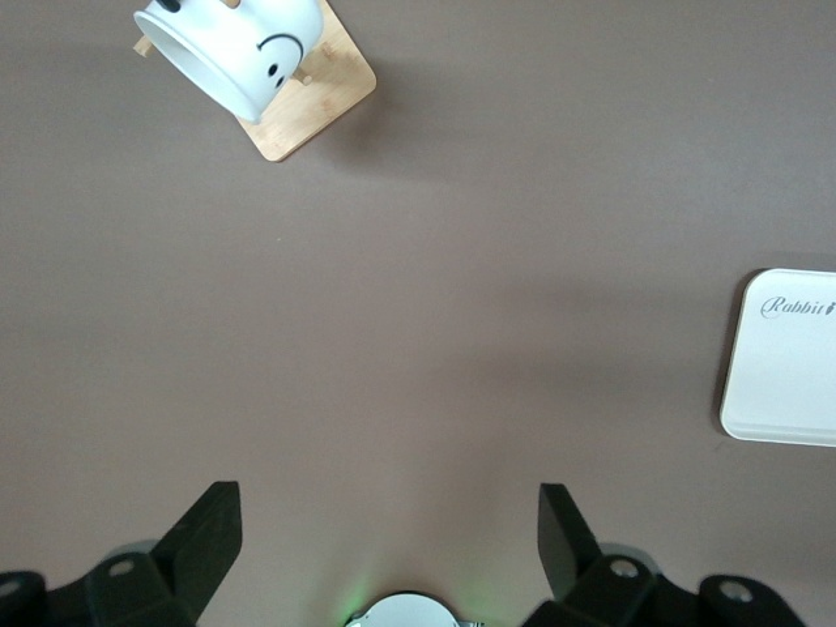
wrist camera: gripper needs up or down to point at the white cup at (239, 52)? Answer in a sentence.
That's a move up.
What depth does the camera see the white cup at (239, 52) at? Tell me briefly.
Approximately 31.3 centimetres.
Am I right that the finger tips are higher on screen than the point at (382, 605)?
Yes.
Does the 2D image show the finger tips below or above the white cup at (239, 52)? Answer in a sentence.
The finger tips appear below the white cup at (239, 52) in the 2D image.
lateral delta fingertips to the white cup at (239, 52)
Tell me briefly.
Probably 10.4 centimetres left.
